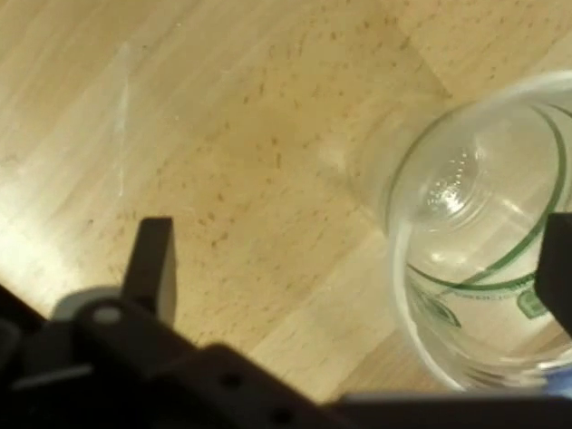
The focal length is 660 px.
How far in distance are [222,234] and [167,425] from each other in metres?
0.191

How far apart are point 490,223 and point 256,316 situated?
11.2cm

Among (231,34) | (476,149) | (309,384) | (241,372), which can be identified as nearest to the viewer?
(241,372)

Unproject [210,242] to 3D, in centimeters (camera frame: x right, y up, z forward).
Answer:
(-3.2, -1.2, 28.4)

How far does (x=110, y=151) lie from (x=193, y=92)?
0.042 meters

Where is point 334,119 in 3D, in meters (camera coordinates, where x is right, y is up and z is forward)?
(0.020, 0.039, 0.274)

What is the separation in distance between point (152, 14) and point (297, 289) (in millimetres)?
131

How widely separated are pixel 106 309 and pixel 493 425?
0.064 metres

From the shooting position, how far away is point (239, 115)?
0.270 m

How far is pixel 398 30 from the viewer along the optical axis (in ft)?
0.876

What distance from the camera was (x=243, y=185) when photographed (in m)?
0.278

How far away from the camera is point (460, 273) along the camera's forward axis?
0.301 meters

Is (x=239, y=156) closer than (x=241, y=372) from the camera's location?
No

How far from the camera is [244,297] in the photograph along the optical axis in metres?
0.293

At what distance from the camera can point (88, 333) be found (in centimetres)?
10.7

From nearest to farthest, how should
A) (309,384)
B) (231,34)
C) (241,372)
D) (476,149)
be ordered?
1. (241,372)
2. (231,34)
3. (476,149)
4. (309,384)

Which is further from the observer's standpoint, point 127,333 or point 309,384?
point 309,384

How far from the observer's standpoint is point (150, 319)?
0.363ft

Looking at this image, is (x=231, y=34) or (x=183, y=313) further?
(x=183, y=313)

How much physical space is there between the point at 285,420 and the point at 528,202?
23.7 cm

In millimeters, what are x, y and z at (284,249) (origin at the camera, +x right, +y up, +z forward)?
(-1, -15, 289)

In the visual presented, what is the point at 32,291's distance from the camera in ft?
0.922

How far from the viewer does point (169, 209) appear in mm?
277
